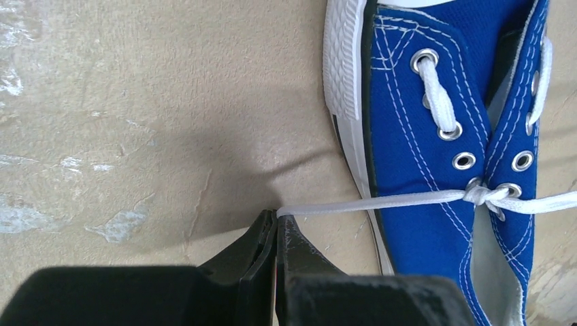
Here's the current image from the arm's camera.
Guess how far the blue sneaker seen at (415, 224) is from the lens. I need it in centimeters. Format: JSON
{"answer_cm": 14.6}
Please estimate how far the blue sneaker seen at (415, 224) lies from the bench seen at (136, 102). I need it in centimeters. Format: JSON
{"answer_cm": 13.7}
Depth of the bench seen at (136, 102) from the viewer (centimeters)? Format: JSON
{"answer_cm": 11.1}
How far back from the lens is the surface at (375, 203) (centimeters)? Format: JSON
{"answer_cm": 13.9}
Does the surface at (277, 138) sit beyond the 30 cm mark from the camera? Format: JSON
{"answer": false}
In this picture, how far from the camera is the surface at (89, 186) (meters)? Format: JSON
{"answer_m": 0.117}
